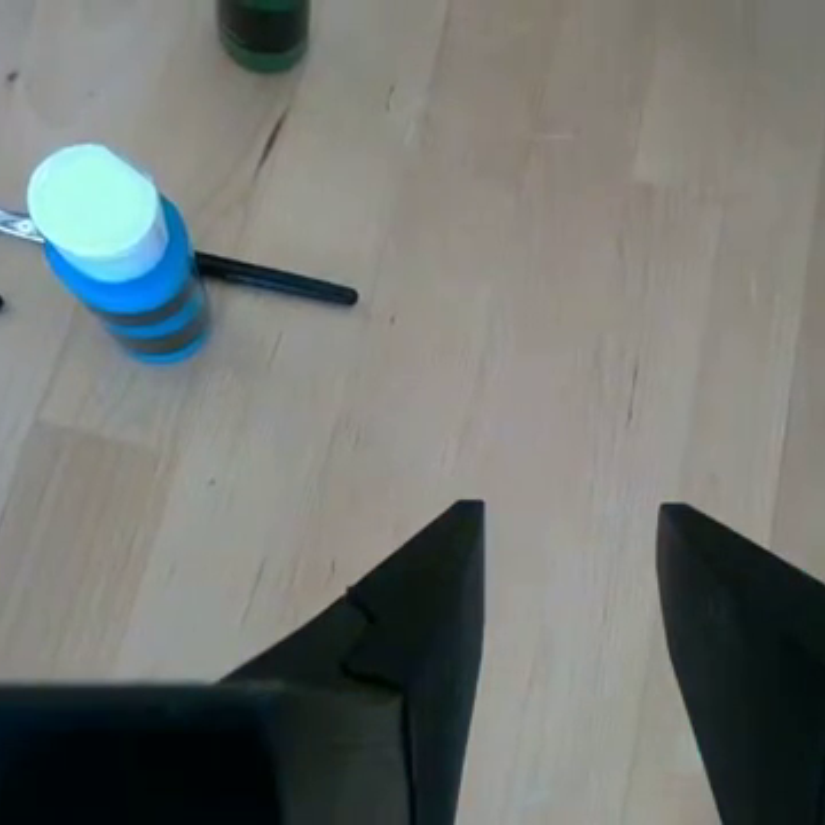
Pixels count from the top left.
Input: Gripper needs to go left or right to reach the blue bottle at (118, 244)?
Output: Left
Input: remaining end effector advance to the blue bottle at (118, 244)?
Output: 7.5 centimeters
